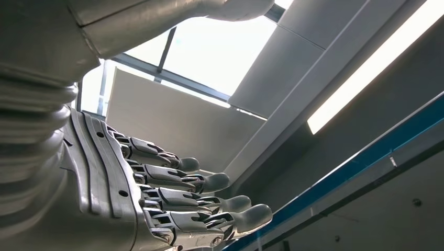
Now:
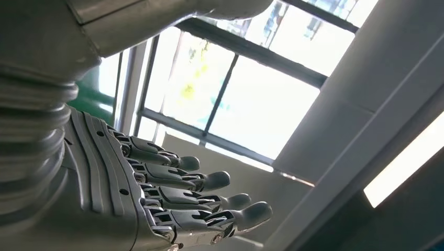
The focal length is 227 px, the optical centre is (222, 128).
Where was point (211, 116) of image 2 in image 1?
[165, 51]
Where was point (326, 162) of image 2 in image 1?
[278, 98]
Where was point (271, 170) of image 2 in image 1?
[228, 106]
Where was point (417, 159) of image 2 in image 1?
[352, 90]
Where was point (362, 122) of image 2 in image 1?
[313, 58]
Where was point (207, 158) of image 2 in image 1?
[164, 95]
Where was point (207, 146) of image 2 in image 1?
[162, 83]
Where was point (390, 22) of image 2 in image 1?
out of view
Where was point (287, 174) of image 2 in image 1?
[243, 110]
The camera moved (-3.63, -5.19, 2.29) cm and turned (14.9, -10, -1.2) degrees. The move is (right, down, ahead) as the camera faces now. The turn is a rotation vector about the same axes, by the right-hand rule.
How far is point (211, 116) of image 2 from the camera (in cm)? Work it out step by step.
Match in image 1: (165, 51)
Lens distortion: small
Corrected for the turn = (165, 51) rotated by (-14.9, 10, 1.2) degrees = (209, 113)
Disparity in y = 113 - 116 = -3 px, too small to triangulate
Depth ~ 297.5 cm
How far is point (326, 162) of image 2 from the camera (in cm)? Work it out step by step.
Match in image 1: (278, 98)
Lens distortion: small
Corrected for the turn = (278, 98) rotated by (-14.9, 10, 1.2) degrees = (323, 159)
Disparity in x = 323 - 326 = -3 px, too small to triangulate
Depth ~ 302.2 cm
